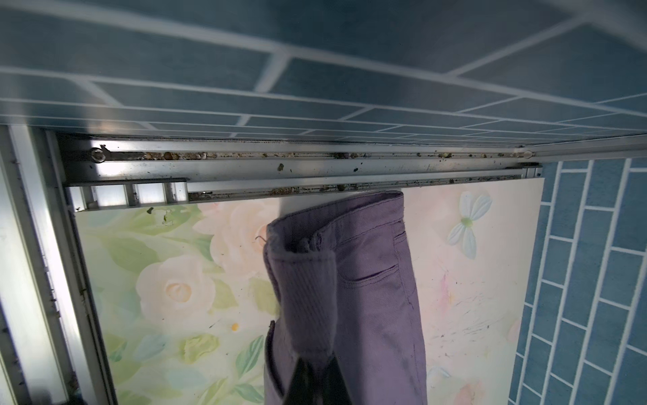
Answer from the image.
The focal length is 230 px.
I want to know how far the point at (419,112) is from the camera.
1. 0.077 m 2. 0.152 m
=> 2
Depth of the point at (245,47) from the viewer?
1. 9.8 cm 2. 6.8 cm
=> 2
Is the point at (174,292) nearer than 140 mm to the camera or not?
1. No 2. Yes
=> 1
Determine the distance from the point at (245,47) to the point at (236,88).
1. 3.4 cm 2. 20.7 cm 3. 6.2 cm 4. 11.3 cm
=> 1
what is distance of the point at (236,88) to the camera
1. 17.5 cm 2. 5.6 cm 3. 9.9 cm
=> 3
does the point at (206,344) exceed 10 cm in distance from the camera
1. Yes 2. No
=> 1
